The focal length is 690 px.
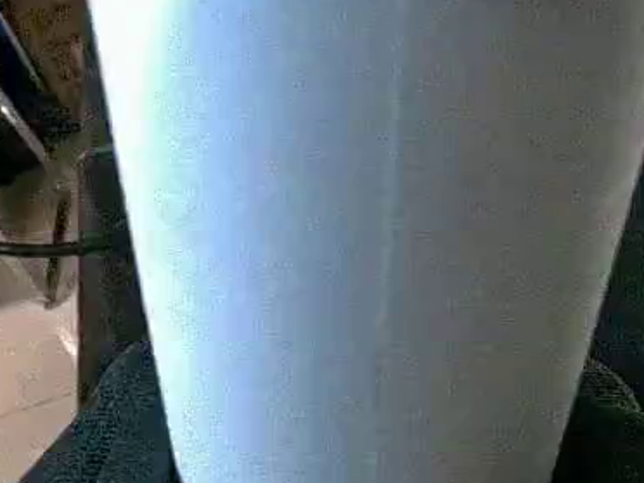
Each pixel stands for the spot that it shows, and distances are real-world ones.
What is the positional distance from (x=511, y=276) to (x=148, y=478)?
1.55 inches

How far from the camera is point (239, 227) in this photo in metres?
0.050

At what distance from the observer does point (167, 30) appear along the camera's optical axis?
0.046 meters

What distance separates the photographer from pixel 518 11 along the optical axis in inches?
1.77

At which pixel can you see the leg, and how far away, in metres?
(379, 215), 0.049 metres

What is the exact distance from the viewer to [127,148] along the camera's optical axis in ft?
0.178

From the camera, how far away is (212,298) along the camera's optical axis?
54 mm

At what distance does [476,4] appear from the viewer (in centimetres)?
4.4

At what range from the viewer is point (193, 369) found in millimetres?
59

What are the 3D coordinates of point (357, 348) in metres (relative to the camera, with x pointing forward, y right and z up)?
(0.053, 0.003, -0.008)

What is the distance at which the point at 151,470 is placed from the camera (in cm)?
6.6

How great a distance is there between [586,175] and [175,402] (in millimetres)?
40

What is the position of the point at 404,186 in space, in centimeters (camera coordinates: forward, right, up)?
(4.8, 0.6, 0.4)
